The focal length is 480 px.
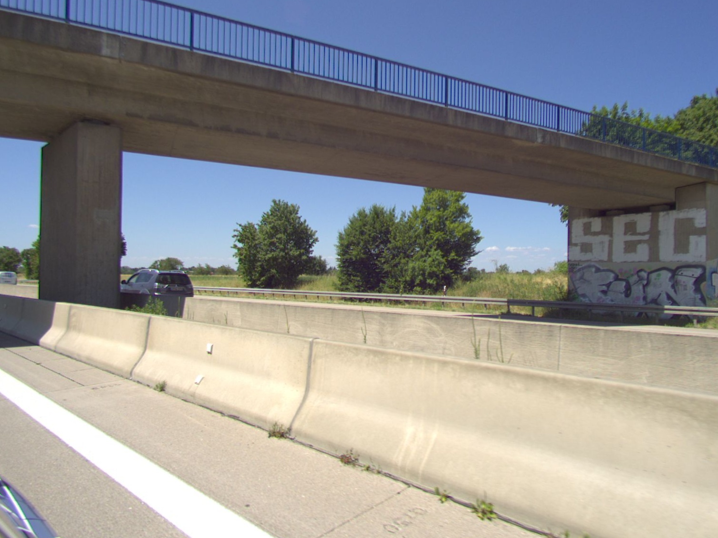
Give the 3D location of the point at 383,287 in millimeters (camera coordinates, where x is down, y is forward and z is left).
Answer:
(1298, 34325, -1789)

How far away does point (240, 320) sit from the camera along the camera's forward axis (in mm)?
9255

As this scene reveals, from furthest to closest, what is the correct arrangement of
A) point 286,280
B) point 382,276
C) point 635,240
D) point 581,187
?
point 286,280, point 382,276, point 635,240, point 581,187

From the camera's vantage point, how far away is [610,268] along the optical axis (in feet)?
74.8

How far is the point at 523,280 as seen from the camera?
29441 millimetres

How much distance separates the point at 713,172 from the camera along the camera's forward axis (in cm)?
1975

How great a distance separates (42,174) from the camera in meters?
13.7

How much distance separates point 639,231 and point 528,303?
624 centimetres

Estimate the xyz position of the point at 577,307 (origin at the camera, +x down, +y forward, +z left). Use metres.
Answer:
(1.70, 20.85, -9.86)

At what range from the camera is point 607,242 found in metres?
22.9

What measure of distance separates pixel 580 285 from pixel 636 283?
2.60 m

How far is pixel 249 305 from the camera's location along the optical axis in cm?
913

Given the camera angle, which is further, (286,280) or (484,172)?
(286,280)

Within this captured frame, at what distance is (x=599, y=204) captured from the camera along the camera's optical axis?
2202 cm

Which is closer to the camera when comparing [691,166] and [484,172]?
[484,172]

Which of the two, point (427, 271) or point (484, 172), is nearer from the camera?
point (484, 172)

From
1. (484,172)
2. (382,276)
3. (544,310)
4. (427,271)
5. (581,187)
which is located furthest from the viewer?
(382,276)

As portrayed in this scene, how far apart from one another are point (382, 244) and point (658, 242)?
1946 cm

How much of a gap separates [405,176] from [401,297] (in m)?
12.0

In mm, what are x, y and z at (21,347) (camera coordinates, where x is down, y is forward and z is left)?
(1478, 9667, 6510)

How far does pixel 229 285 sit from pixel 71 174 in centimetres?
694

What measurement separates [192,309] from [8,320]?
526 centimetres

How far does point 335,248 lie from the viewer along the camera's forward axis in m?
36.2
